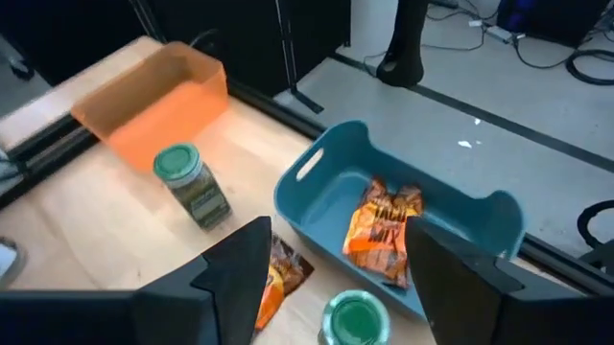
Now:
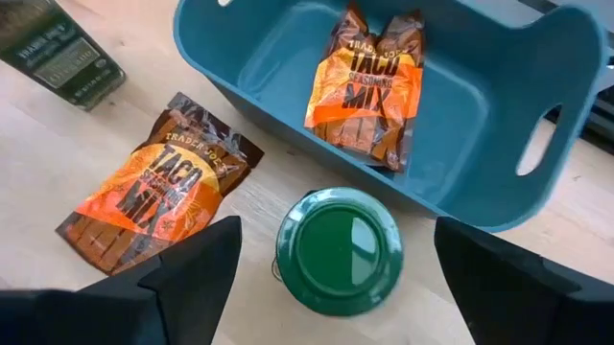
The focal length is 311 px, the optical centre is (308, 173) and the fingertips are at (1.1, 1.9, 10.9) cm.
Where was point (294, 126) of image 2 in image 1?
[336, 254]
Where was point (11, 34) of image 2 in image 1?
[192, 193]
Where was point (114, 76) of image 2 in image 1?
[227, 212]
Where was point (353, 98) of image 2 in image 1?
[375, 235]
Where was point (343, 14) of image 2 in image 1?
[370, 182]
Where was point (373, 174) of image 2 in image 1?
[386, 290]
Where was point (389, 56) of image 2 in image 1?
[400, 209]
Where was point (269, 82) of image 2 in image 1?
[318, 220]
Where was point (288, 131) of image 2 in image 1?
[331, 256]
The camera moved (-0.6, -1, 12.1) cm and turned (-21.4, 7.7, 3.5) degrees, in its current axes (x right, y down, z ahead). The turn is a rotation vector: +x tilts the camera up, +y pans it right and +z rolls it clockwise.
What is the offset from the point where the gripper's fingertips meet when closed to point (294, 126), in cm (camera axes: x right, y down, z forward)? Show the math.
In image 1: (336, 254)
Lens distortion: small
With the camera's turn undone = (336, 254) rotated by (21.4, -7.7, -3.5) degrees = (295, 135)
Disparity in y = 135 − 126 = 9 px, too small to triangulate
Estimated depth ≈ 14.5 cm
Right of the camera = (x − centre x) × depth / focal length = (294 − 308) × 14.5 / 311 = -0.7 cm
Down from the camera = (y − centre y) × depth / focal length = (126 − 173) × 14.5 / 311 = -2.2 cm
From the fingertips = (right, down, depth) − fingertips = (-0.7, -2.2, 14.5) − (1.1, 1.9, 10.9) = (-1.8, -4.1, 3.6) cm
If I closed now, would that point be between the fingertips? no
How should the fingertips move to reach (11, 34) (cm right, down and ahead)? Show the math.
In image 1: (192, 193)
Lens distortion: small
With the camera's turn undone = (192, 193) rotated by (21.4, -7.7, -3.5) degrees = (132, 80)
Disparity in x = 132 − 11 = 121 px
Pixels from centre = 132 − 308 = -176 px
Depth = (focal length × move right − pixels from centre × move ahead) / disparity = (311 × (-0.6) − (-176) × 12.1) / 121 = (-186.6 − (-2129.6)) / 121 = 1943 / 121 = 16.1 cm
Right of the camera ≈ -15.6 cm
Down from the camera ≈ -7.2 cm
From the fingertips = (right, down, depth) − fingertips = (-15.6, -7.2, 16.1) − (1.1, 1.9, 10.9) = (-16.7, -9.1, 5.2) cm
If I closed now, would that point be between the fingertips? no
